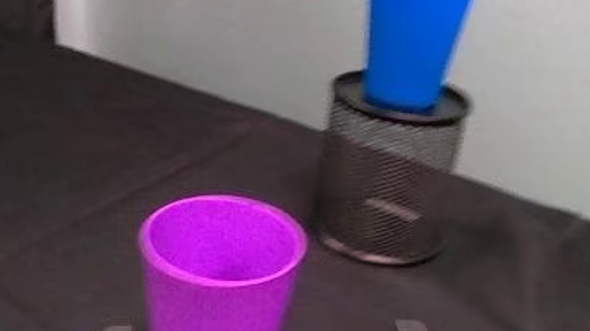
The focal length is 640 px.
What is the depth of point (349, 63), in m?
0.877
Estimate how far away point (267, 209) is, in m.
0.269
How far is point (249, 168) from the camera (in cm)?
49.3
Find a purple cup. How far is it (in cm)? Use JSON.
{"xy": [223, 255], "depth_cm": 27.9}
